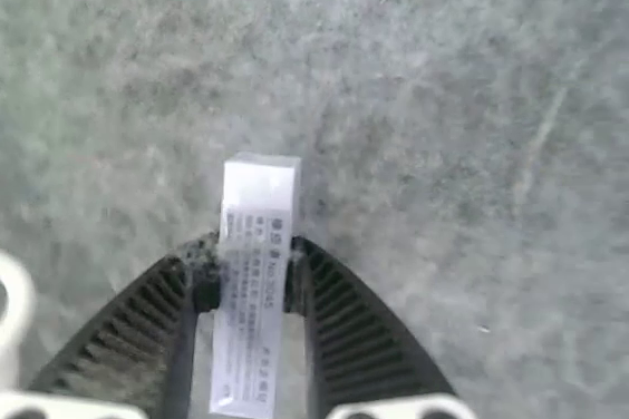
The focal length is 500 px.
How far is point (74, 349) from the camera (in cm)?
8.9
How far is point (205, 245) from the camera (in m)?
0.12
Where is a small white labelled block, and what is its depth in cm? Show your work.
Pixel: (259, 236)
Edges: (219, 282), (284, 289)
Apparent size = √((284 - 219)² + (289 - 282)²) = 65 px
True size ≈ 1.6 cm
Distance from the camera = focal length × true size / apparent size = 500 × 1.6 / 65 = 12.3 cm
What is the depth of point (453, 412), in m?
0.08
